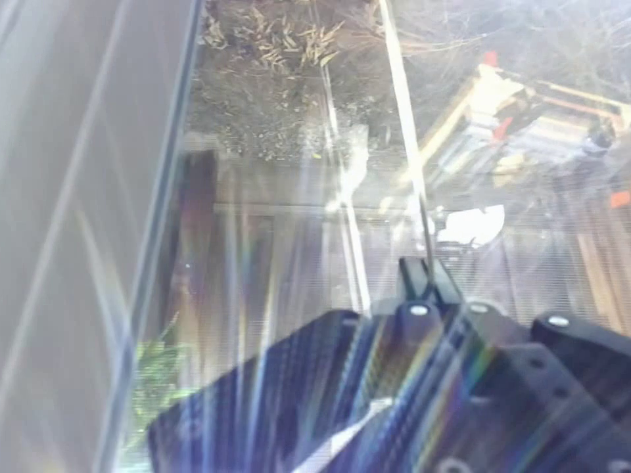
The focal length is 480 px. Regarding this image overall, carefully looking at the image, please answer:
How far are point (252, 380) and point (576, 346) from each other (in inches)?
2.95

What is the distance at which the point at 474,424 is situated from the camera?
0.251ft

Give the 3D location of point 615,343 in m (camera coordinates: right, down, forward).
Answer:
(0.070, 0.025, 0.110)

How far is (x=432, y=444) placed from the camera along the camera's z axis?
0.249 feet

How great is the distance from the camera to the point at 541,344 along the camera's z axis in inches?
4.17

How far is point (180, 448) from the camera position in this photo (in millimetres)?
83

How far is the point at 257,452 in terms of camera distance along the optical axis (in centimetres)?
8.8

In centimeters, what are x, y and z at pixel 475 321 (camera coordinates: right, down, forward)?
(4.1, 2.2, 12.2)

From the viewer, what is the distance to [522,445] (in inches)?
3.28

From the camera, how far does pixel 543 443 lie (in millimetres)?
80

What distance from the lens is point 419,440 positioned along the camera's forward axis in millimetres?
73

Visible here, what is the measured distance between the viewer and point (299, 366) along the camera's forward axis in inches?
4.08

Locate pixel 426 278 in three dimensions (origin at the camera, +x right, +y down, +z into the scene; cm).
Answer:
(3.4, 1.3, 14.7)
